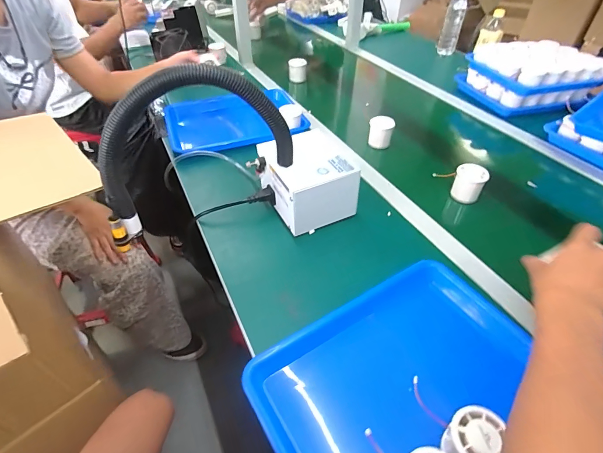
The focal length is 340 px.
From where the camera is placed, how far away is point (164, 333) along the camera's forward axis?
3.517ft

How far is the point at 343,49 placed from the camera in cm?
144.1

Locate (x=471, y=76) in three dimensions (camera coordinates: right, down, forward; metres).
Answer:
(0.504, -0.443, 1.021)

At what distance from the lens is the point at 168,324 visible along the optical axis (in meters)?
1.047

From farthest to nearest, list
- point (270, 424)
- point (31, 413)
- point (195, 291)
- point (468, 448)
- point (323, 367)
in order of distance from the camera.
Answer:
point (195, 291)
point (31, 413)
point (323, 367)
point (270, 424)
point (468, 448)

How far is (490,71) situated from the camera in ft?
3.153

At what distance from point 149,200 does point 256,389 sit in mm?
771

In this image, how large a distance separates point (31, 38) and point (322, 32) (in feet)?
3.558

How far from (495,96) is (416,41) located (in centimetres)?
61.1

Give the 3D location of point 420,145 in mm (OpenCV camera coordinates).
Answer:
(379, -259, 1096)

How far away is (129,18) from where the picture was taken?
1.301 meters

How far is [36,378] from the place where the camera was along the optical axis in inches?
25.51

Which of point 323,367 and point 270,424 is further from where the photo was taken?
point 323,367

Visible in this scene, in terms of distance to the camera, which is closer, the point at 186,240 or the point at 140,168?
the point at 140,168

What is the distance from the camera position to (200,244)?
1195mm

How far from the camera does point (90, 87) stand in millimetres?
1009

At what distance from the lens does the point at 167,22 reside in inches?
46.22

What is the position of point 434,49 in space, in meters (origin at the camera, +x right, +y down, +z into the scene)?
(0.521, -0.694, 1.353)

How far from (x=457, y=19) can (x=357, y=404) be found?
137.3cm

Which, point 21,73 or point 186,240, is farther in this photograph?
point 186,240

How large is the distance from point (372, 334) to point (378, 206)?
0.883ft

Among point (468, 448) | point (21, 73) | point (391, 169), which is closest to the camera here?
point (468, 448)

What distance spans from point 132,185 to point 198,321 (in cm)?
55.4
